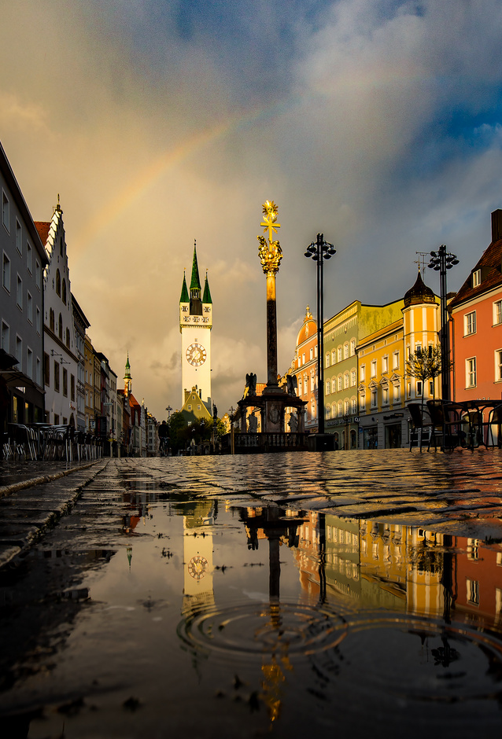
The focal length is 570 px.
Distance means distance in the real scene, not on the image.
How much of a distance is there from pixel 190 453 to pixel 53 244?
1215 inches

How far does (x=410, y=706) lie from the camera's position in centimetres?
65

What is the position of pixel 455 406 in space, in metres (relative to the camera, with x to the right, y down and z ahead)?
(4.58, 0.83, 12.68)

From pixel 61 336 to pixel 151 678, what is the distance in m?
34.5

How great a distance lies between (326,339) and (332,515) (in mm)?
56934

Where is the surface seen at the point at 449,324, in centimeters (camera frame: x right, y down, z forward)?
(1267, -286, 3622)

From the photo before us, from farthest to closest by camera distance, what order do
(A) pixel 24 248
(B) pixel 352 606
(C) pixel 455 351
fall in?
1. (C) pixel 455 351
2. (A) pixel 24 248
3. (B) pixel 352 606

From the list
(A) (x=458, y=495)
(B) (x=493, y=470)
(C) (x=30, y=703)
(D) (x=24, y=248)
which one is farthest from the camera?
(D) (x=24, y=248)

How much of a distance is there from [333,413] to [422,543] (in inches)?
2226

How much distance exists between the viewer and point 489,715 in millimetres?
634

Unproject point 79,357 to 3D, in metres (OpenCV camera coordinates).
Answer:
(-12.17, -0.85, 40.25)

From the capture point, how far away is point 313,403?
62604mm

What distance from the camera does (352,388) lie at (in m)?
52.3

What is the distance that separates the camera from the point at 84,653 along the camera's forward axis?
33.5 inches

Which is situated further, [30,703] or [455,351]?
[455,351]

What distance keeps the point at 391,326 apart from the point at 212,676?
146ft

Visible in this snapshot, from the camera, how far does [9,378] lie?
16.7 metres

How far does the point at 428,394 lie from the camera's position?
40550mm

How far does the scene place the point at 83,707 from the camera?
66 cm

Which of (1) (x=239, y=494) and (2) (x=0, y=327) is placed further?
(2) (x=0, y=327)

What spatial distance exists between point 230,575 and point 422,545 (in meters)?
0.80

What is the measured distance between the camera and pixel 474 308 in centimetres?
3233
